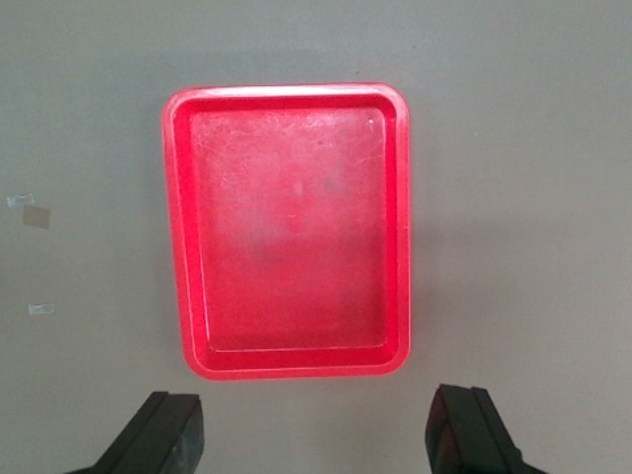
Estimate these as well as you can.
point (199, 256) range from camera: 23.9 inches.
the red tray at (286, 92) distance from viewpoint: 21.8 inches.
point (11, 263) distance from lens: 24.8 inches.
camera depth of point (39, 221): 24.3 inches.
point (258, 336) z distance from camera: 24.8 inches.
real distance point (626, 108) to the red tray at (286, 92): 15.1 inches.
